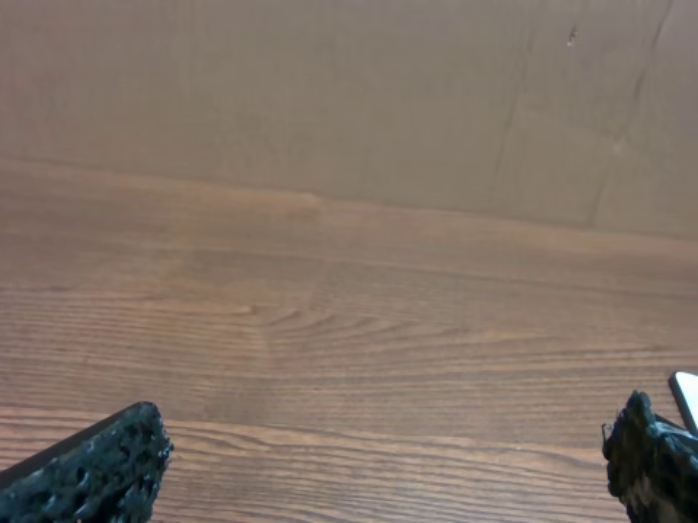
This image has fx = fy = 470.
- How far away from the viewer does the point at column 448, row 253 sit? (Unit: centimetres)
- 51.7 centimetres
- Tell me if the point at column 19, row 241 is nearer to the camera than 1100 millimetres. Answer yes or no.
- yes
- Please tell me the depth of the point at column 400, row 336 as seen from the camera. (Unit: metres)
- 0.387 metres
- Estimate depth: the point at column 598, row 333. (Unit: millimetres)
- 409 millimetres
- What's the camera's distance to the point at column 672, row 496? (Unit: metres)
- 0.073 metres
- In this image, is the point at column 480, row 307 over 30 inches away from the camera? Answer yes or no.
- no
